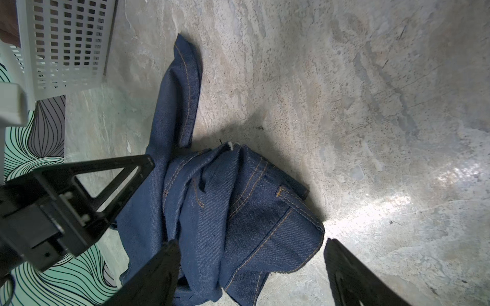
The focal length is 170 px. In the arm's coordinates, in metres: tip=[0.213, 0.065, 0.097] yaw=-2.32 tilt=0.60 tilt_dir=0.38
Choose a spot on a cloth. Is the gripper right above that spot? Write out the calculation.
Cloth: at (215, 199)
Going straight down, the gripper lands at: (289, 198)
Error right in the picture: about -0.064 m
Error up in the picture: about -0.008 m
Picture right, in the arm's axes = (cos(yaw), sin(yaw)) = (cos(-2.32), sin(-2.32)) = (-0.681, -0.732)
Picture up, in the arm's axes = (-sin(yaw), cos(yaw)) = (0.732, -0.681)
Move = error right * picture right + error up * picture up = -0.064 * (-0.681, -0.732) + (-0.008) * (0.732, -0.681) = (0.038, 0.052) m
Target = tip + move = (0.213, 0.065) + (0.038, 0.052) = (0.251, 0.117) m
Length of the move = sqrt(0.038^2 + 0.052^2) = 0.064 m
Lined up (within 0.02 m)? 0.064 >= 0.02, so no
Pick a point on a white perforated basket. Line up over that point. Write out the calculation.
White perforated basket: at (63, 28)
Going straight down, the gripper lands at: (289, 198)
Error right in the picture: about -0.311 m
Error up in the picture: about 0.172 m
Picture right, in the arm's axes = (cos(yaw), sin(yaw)) = (cos(-2.32), sin(-2.32)) = (-0.681, -0.732)
Picture up, in the arm's axes = (-sin(yaw), cos(yaw)) = (0.732, -0.681)
Move = error right * picture right + error up * picture up = -0.311 * (-0.681, -0.732) + 0.172 * (0.732, -0.681) = (0.338, 0.111) m
Target = tip + move = (0.213, 0.065) + (0.338, 0.111) = (0.551, 0.176) m
Length of the move = sqrt(0.338^2 + 0.111^2) = 0.356 m
Lined up before the move (within 0.02 m)? 0.356 >= 0.02, so no
